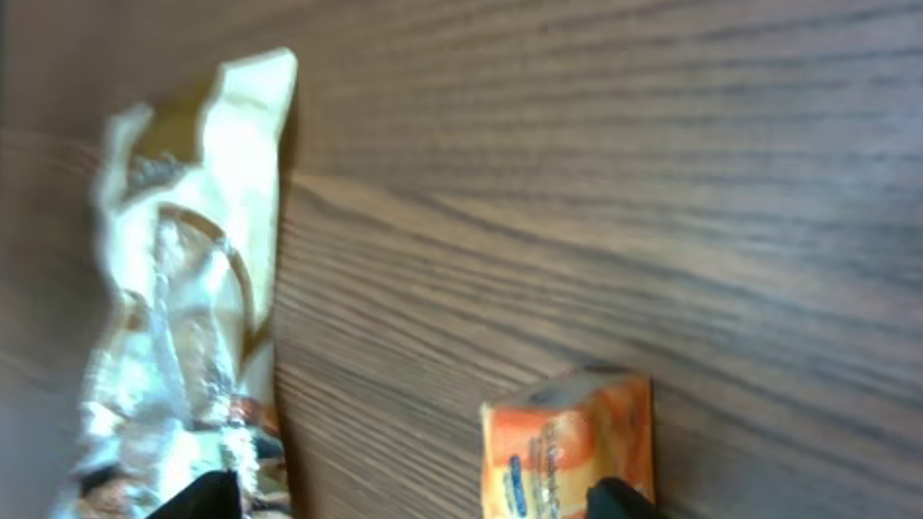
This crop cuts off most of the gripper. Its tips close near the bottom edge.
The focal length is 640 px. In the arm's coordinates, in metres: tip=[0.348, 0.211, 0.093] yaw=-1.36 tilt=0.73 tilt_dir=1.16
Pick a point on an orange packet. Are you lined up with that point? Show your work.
Orange packet: at (568, 436)
Going straight down, the gripper lands at: (560, 431)
Error right in the picture ≈ 0.002 m
Error up in the picture ≈ -0.001 m
Picture right, in the arm's axes = (cos(yaw), sin(yaw)) = (cos(-1.36), sin(-1.36)) = (0.209, -0.978)
Picture up, in the arm's axes = (-sin(yaw), cos(yaw)) = (0.978, 0.209)
Move = error right · picture right + error up · picture up = 0.002 · (0.209, -0.978) + (-0.001) · (0.978, 0.209) = (-0.001, -0.002) m
New position = tip + move = (0.348, 0.211) + (-0.001, -0.002) = (0.347, 0.209) m
Distance to move = √((-0.001)² + (-0.002)²) = 0.002 m
Lined up (within 0.02 m)? 0.002 < 0.02, so yes
